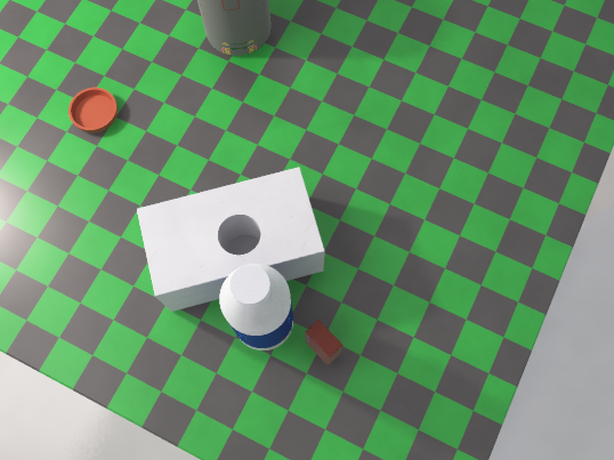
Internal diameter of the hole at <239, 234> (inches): 1.5 in
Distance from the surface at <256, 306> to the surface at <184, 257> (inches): 4.4 in
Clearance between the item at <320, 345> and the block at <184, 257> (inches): 2.2 in
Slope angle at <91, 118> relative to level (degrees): 0 degrees
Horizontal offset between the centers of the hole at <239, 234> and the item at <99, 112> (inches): 9.2 in
